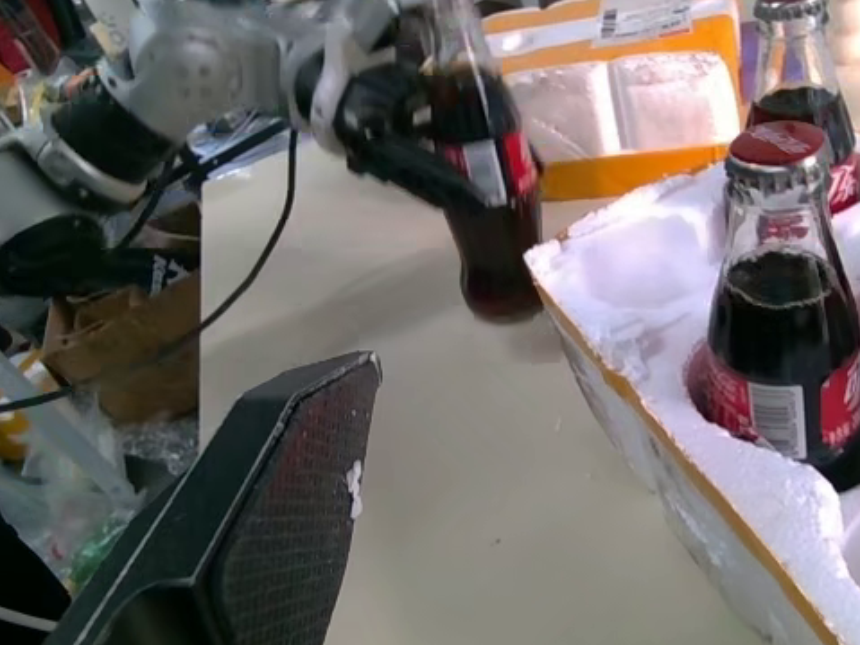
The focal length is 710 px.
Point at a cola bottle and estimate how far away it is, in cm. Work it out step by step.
Location: (776, 374)
Opposite edges: (709, 325), (852, 297)
Span in pixels = √((852 - 709)² + (325 - 297)²) = 146 px
True span ≈ 4.4 cm
Distance = focal length · true span / span in pixels = 710 · 4.4 / 146 = 21.4 cm
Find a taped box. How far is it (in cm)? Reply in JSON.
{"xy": [821, 568], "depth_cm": 18.6}
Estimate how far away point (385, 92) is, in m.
0.359
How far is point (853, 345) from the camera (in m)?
0.221
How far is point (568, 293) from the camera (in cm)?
31.3
